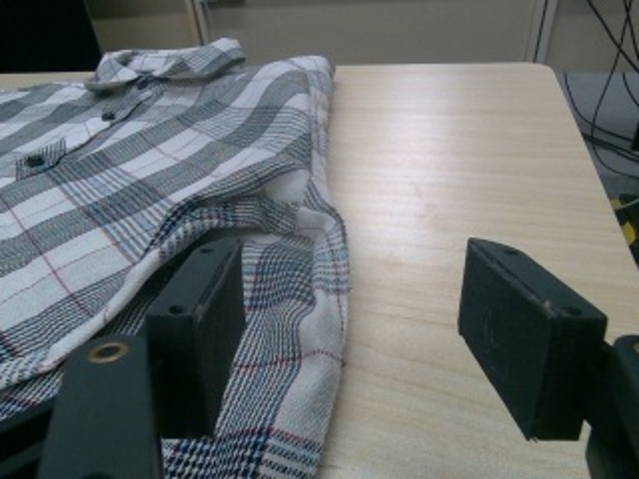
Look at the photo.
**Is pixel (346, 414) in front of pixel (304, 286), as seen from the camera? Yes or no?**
yes

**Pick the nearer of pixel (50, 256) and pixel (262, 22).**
Of the two, pixel (50, 256) and pixel (262, 22), the one nearest the camera is pixel (50, 256).

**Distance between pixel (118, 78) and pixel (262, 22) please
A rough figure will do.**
A straight line from pixel (118, 78) to pixel (262, 22) would be 1.29 metres long.

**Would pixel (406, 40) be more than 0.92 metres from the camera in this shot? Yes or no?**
yes

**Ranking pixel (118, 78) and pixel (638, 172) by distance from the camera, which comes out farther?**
Of pixel (118, 78) and pixel (638, 172), the one sitting further away is pixel (638, 172).

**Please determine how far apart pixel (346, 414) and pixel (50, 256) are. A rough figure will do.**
Straight-line distance, pixel (346, 414) to pixel (50, 256): 0.16 metres.

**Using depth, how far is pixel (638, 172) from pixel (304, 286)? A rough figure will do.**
Taking depth into account, pixel (638, 172) and pixel (304, 286) are 1.73 metres apart.

